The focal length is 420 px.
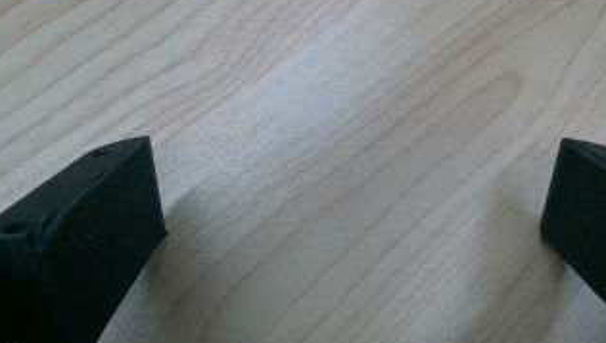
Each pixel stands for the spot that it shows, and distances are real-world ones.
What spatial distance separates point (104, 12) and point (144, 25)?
0.013m

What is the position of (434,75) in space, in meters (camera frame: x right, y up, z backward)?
(0.036, 0.026, -0.111)

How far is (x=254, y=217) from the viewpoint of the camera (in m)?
0.098

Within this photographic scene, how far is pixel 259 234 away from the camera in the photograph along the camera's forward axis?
0.097m

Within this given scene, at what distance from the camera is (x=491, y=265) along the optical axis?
0.091 meters

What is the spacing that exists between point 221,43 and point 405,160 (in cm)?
6.1

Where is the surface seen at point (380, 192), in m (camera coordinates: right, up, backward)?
(0.019, -0.005, -0.099)

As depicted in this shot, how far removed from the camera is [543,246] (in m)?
0.093

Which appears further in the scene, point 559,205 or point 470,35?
point 470,35

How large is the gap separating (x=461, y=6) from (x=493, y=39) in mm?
14

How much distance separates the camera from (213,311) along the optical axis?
9.0 cm

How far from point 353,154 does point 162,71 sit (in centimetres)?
5.7

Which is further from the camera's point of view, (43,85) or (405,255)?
(43,85)

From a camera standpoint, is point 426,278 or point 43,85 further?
point 43,85

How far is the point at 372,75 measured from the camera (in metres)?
0.112

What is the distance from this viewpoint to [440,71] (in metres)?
0.112

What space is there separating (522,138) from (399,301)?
0.053 m

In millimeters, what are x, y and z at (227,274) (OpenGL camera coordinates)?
(-17, -23, -93)

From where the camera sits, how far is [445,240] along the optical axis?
0.094 meters

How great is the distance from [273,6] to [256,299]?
0.083 metres

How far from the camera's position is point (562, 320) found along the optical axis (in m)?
0.086
